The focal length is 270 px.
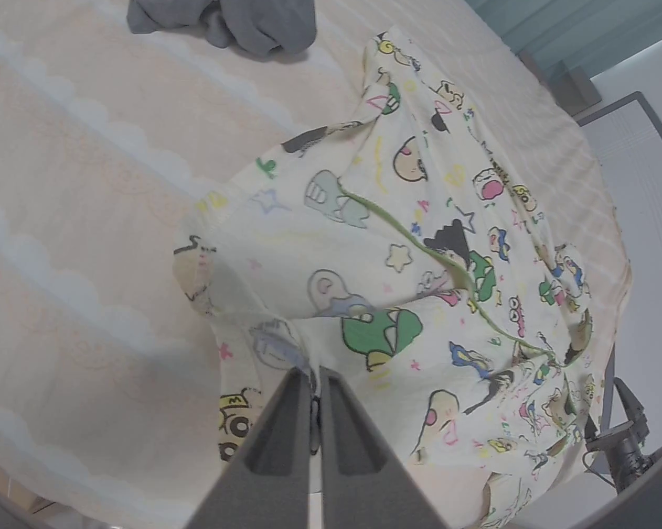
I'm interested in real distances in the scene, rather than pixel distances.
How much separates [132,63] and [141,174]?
0.081 m

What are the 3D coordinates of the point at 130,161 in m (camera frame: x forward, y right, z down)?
(0.109, -0.101, -0.049)

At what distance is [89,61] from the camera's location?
96 mm

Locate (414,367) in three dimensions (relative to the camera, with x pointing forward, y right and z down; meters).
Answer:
(0.165, 0.052, 0.066)

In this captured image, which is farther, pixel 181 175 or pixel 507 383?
pixel 507 383

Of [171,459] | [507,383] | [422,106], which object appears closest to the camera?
[171,459]

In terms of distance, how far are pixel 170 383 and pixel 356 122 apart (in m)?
0.184

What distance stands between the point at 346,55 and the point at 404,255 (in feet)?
0.631

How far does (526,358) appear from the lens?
0.847 feet

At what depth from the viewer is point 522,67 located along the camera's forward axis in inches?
29.63

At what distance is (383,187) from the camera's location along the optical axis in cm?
18.2

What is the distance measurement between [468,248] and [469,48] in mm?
525

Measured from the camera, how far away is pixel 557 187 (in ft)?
1.584

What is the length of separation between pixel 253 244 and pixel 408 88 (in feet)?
0.729

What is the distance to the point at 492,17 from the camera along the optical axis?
91.0 centimetres

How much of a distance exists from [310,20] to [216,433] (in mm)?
262

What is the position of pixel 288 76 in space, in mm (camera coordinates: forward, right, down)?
(170, -31, -138)

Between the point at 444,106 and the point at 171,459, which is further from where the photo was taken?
the point at 444,106

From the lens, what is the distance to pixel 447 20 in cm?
43.1

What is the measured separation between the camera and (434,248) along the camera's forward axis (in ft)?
0.654

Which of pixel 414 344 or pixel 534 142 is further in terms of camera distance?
pixel 534 142

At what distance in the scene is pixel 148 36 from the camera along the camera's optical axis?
0.117 meters

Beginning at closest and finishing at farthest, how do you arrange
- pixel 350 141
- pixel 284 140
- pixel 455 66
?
pixel 284 140 → pixel 350 141 → pixel 455 66
